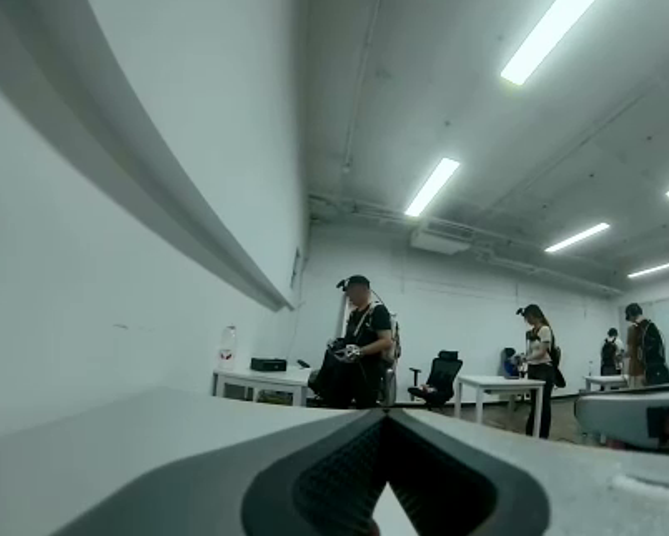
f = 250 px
[request] Could you work out the distance between point (445,253) and point (200,178)?
1) 419 centimeters
2) 1519 centimeters
3) 798 centimeters
[reply] 1
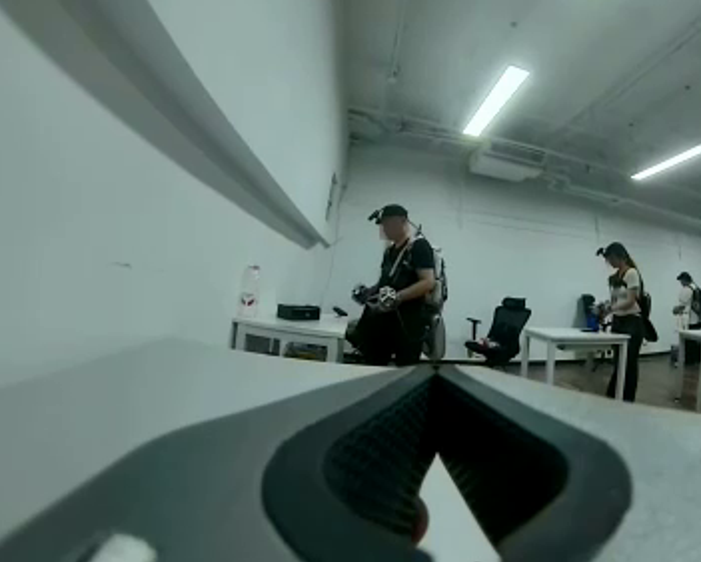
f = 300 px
[request] Could you work out the distance between point (220,289) and point (384,45)?
1) 151 centimeters
2) 240 centimeters
3) 381 centimeters
4) 95 centimeters
[reply] 2
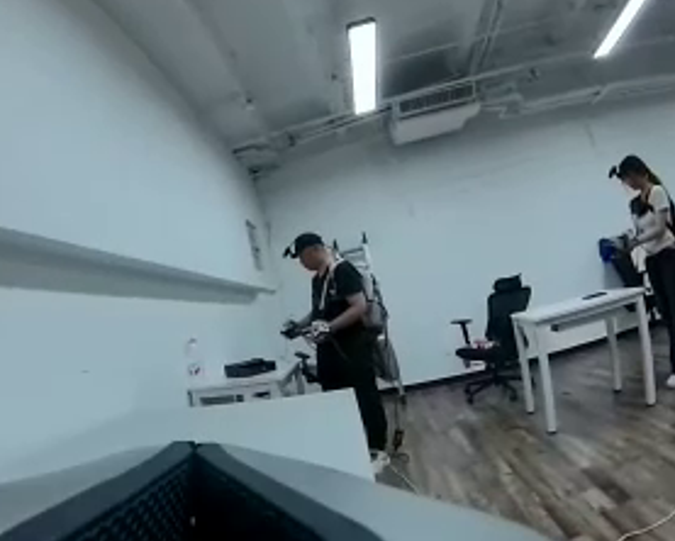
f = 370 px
[request] Could you work out the distance between point (354,25) and point (342,135)?
1) 52 centimeters
2) 420 centimeters
3) 104 centimeters
4) 209 centimeters
[reply] 4
